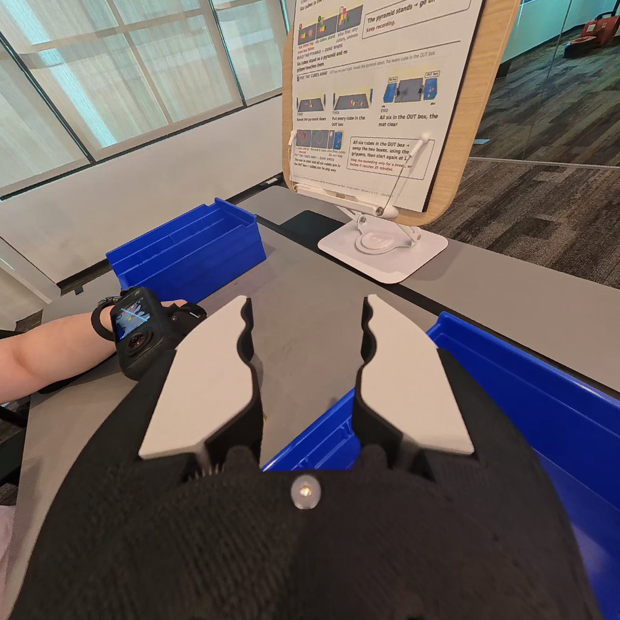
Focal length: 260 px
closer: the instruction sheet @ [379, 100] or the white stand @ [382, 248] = the instruction sheet
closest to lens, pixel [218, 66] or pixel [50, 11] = pixel [50, 11]
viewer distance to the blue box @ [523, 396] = 0.23 m
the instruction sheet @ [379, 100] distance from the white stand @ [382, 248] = 0.24 m
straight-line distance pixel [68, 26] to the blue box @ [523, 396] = 3.29 m
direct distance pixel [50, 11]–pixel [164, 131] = 0.86 m
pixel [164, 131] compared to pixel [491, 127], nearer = pixel [164, 131]
